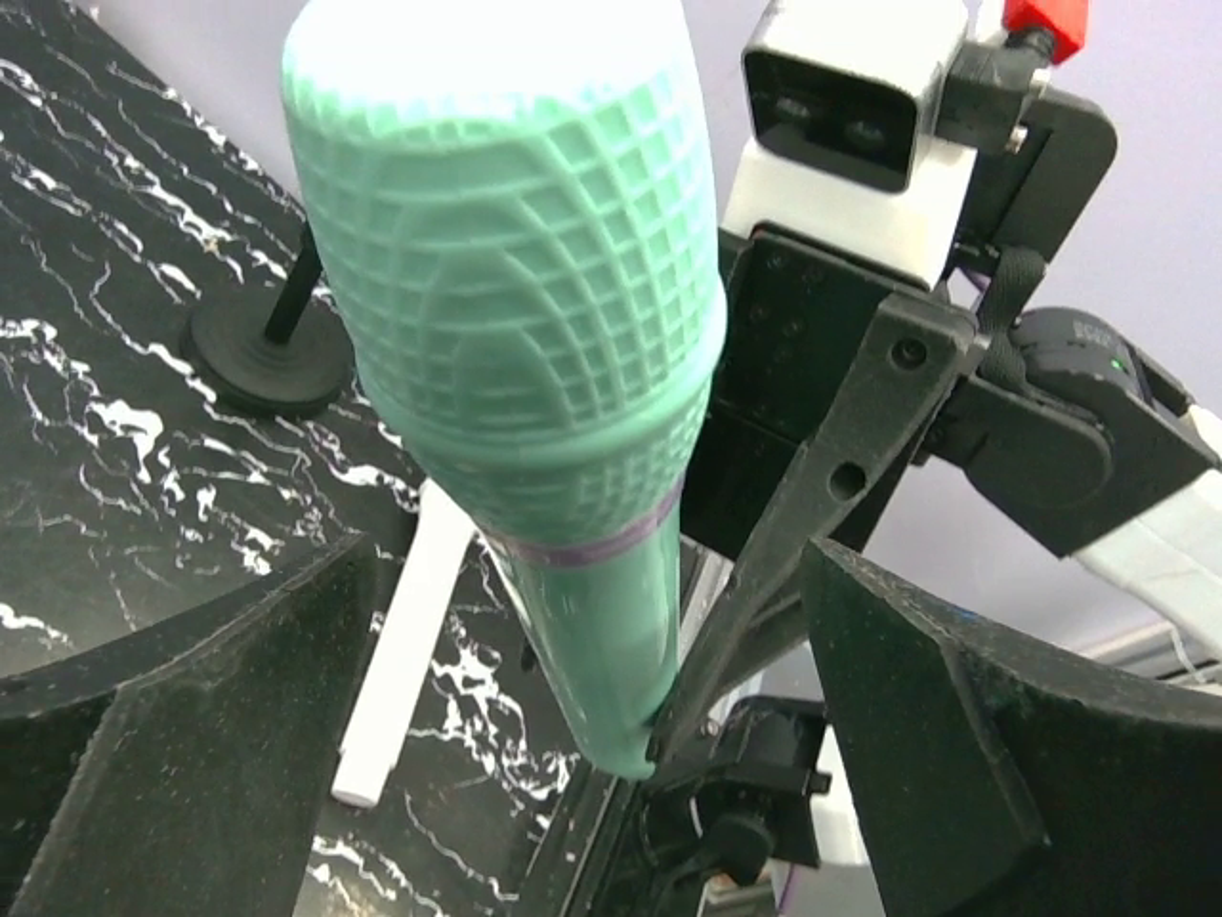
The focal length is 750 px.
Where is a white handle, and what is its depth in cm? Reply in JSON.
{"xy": [379, 725], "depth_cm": 40.5}
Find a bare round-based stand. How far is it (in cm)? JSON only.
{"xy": [281, 363], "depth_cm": 50.6}
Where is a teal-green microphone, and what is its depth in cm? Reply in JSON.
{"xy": [503, 157], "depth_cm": 5.9}
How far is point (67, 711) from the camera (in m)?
0.062
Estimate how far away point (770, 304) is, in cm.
19.9
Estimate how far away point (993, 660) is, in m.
0.084
